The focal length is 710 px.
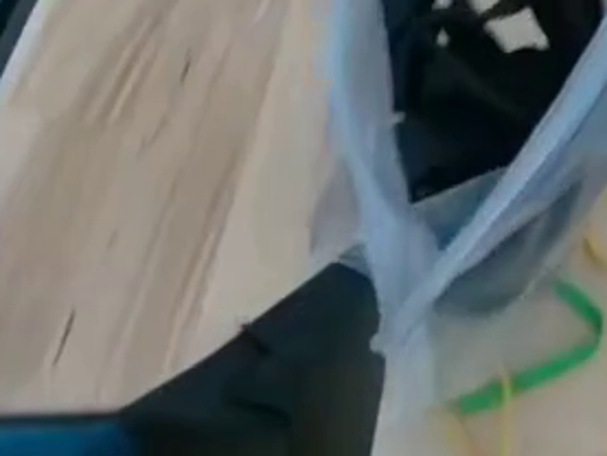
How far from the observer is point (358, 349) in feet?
0.278

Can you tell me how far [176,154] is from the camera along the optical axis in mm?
262

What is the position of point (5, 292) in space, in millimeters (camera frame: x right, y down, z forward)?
(-93, 20, 256)

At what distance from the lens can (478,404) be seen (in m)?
0.219

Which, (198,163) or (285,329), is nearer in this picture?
(285,329)

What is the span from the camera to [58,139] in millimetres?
271

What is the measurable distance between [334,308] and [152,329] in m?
0.170

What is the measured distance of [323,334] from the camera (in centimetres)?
7.6

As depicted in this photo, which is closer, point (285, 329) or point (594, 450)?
point (285, 329)

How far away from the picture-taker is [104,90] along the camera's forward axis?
275 millimetres

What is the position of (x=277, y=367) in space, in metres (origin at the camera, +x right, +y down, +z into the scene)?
(-0.002, 0.013, 0.071)

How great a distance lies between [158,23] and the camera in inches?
11.08

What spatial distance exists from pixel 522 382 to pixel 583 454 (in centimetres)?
2.8

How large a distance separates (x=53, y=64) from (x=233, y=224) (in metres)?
0.095

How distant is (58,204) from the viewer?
26.3 centimetres

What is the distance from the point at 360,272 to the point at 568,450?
150mm
